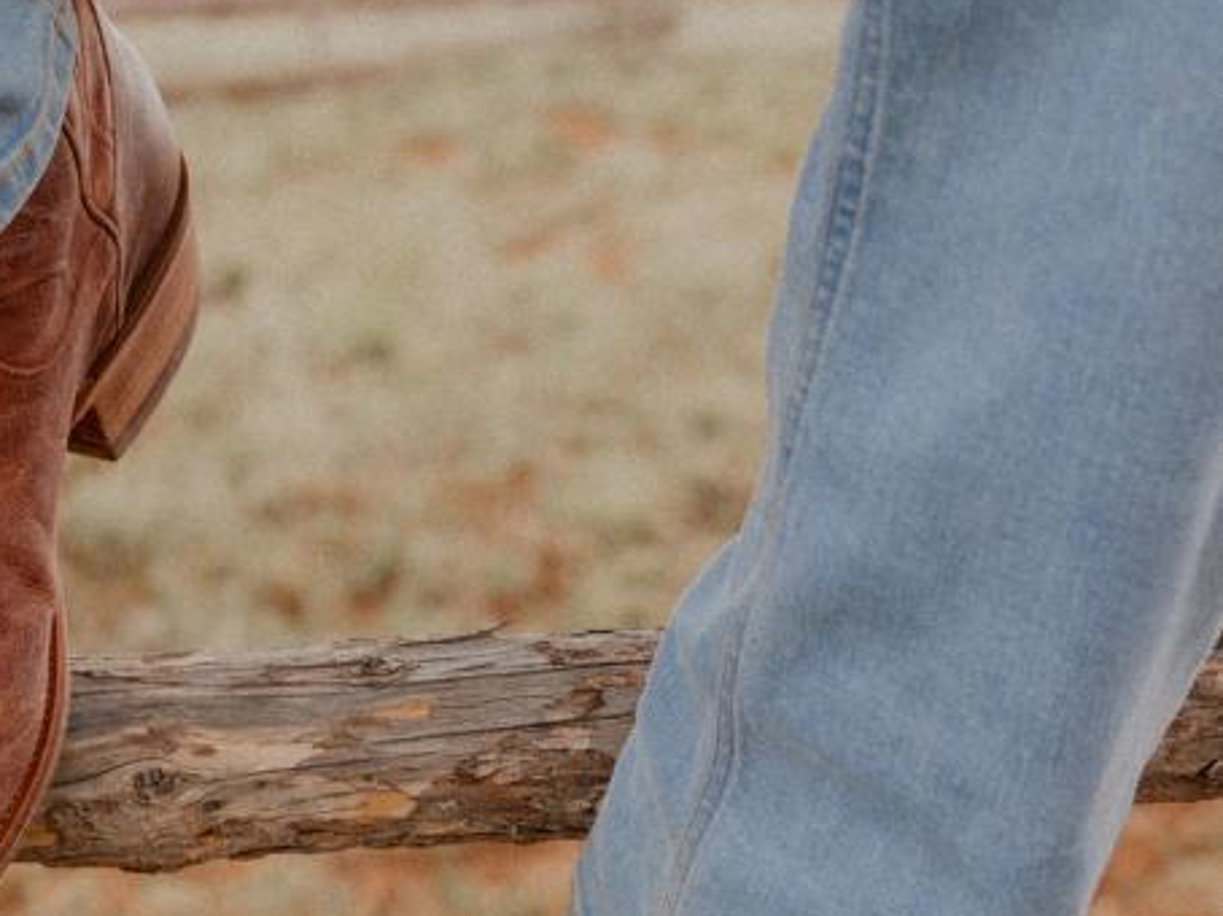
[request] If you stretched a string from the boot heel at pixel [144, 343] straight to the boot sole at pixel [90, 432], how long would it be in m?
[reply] Approximately 0.030 m
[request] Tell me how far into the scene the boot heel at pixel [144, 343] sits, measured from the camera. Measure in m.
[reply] Approximately 1.054 m
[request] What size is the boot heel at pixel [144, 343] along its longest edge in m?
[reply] Approximately 0.086 m
